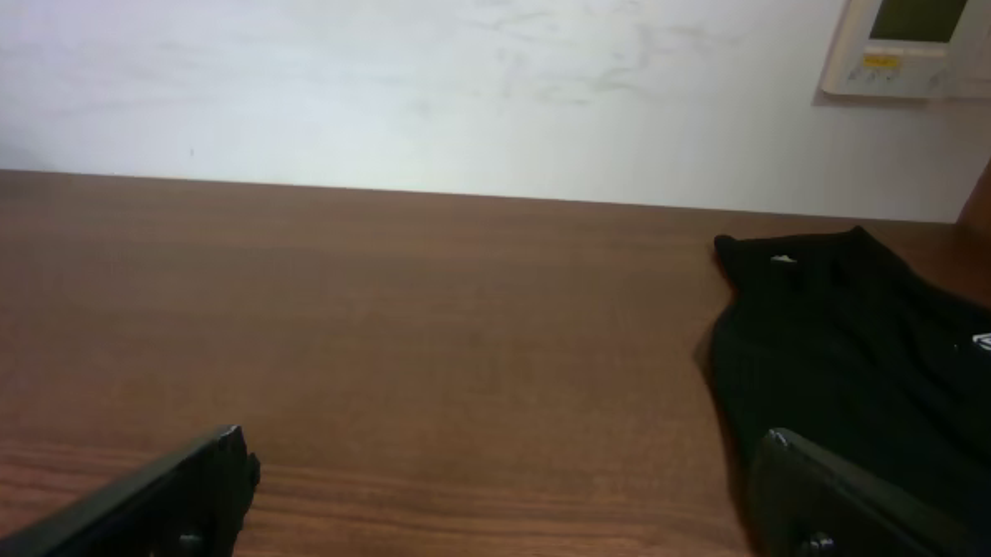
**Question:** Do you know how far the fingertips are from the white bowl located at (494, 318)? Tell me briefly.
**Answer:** I don't see the white bowl anywhere in the frame.

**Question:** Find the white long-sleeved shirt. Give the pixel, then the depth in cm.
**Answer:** There isn't a white long-sleeved shirt in this view.

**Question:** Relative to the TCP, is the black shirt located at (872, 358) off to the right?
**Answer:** yes

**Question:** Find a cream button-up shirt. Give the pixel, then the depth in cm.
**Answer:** I can't see the cream button-up shirt here.

